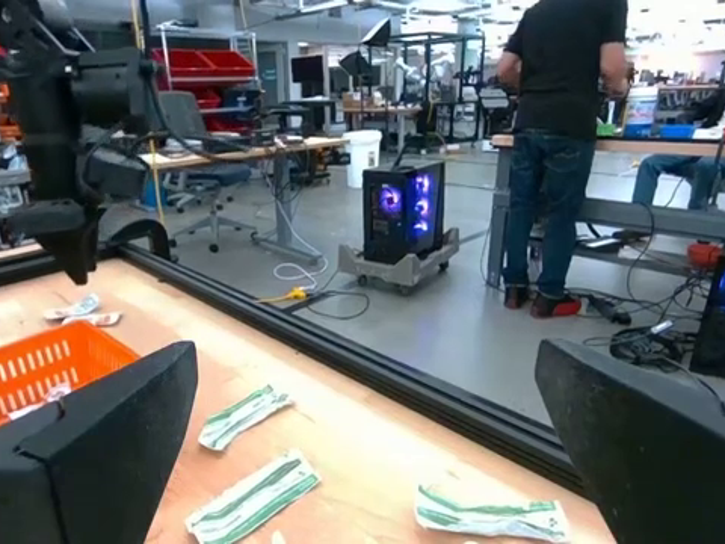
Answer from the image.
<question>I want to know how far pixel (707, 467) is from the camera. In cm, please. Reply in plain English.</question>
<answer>The camera is separated from pixel (707, 467) by 6.9 cm.</answer>
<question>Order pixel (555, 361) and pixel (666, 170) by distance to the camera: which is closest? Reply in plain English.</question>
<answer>Of pixel (555, 361) and pixel (666, 170), the camera is closer to pixel (555, 361).</answer>
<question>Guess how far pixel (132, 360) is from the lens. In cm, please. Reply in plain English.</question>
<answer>Pixel (132, 360) sits 34.2 cm from the camera.</answer>
